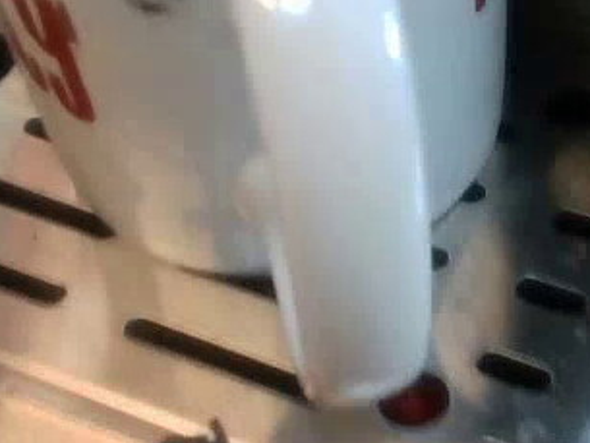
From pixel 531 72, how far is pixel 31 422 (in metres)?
0.109

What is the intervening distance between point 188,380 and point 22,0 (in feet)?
0.205

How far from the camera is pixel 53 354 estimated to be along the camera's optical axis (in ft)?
0.633

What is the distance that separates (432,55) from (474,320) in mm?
44

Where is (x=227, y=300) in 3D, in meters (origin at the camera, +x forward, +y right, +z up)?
(0.194, -0.011, -0.013)

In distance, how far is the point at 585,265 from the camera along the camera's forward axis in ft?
0.630

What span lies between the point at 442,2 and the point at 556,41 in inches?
2.67

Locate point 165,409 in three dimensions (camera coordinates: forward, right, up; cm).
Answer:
(18.4, -2.0, -2.9)

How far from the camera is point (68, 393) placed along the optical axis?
188 millimetres

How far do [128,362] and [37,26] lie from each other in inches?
2.22

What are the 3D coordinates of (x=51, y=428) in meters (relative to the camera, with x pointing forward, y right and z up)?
(0.186, -0.037, -0.032)

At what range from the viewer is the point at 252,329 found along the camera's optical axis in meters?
0.190

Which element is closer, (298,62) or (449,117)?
(298,62)

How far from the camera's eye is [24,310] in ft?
0.651

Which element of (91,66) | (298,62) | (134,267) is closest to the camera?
(298,62)

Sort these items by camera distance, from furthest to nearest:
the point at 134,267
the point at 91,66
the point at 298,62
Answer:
the point at 134,267 → the point at 91,66 → the point at 298,62

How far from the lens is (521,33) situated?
228 millimetres

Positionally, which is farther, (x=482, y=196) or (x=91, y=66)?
(x=482, y=196)

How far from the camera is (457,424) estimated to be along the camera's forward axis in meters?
0.175

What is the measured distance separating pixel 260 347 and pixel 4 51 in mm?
92

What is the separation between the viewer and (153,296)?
0.196 m

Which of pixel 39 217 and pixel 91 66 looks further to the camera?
pixel 39 217

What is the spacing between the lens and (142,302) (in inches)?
7.69
